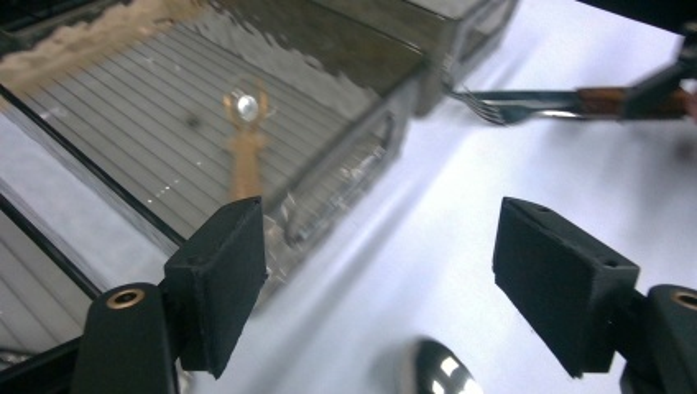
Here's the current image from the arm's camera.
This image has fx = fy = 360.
What's the camera's distance to pixel (452, 97) in inches? No need to be exact.
around 11 in
What distance is pixel (548, 51) from the camera at in inches? No need to be exact.
around 13 in
Find the depth of pixel (692, 207). Report lengths in inches. No need to be exact.
around 10 in
Say whether pixel (168, 197) is located less than 5.5 in from the camera that shot this.
no
